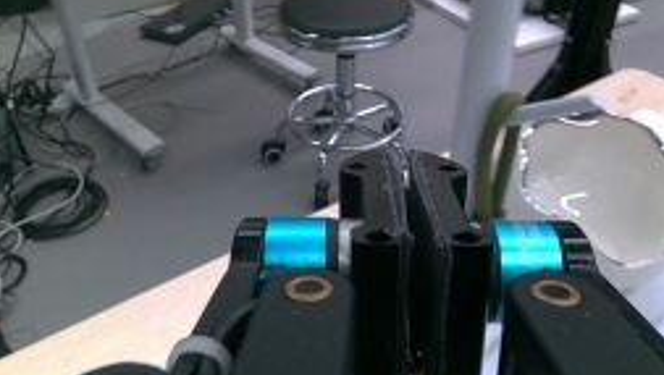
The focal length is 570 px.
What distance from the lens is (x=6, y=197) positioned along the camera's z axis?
1.44m

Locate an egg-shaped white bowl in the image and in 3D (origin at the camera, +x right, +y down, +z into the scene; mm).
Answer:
(604,184), at (203, -2, 418)

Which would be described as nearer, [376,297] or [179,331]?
[376,297]

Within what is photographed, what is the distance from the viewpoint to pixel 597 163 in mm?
418

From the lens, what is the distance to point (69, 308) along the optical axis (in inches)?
48.28

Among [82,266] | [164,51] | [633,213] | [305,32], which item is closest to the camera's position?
[633,213]

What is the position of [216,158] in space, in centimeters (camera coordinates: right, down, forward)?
(-32.6, -8.3, 161.9)

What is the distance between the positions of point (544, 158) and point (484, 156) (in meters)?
0.18

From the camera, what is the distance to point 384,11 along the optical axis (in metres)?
1.28

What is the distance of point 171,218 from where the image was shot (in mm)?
1430

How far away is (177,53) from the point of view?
2098 millimetres

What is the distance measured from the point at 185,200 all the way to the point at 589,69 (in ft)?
3.53

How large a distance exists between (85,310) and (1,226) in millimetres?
360

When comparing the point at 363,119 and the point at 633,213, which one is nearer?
the point at 633,213

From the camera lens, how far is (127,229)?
4.606 feet

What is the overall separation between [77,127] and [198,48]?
58.8cm

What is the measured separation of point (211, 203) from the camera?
147.4 centimetres

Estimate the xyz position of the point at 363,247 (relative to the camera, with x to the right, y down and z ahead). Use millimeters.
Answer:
(4, 8, 81)
